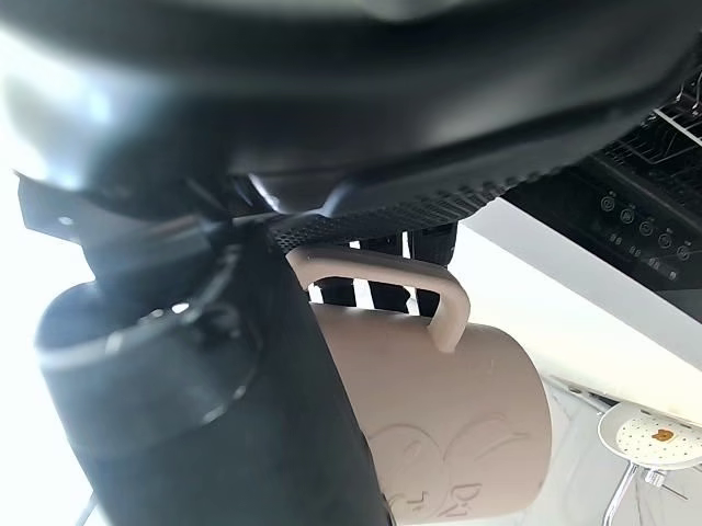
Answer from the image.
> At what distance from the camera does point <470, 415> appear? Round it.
Around 11 cm.
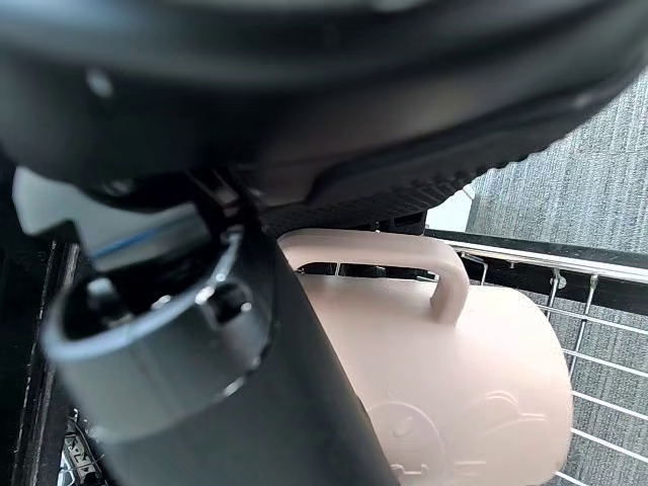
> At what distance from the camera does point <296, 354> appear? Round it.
Around 6 cm.
